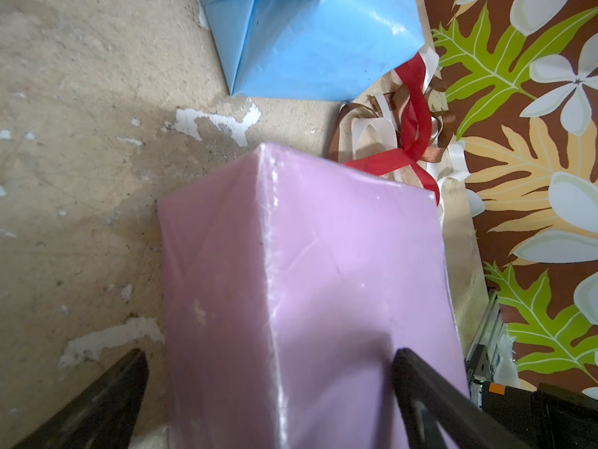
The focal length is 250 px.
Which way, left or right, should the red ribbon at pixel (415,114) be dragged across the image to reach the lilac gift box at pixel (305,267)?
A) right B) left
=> B
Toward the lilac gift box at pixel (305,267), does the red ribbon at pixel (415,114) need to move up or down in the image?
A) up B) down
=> B
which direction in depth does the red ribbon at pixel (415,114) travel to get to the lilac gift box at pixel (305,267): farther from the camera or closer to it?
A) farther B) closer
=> B
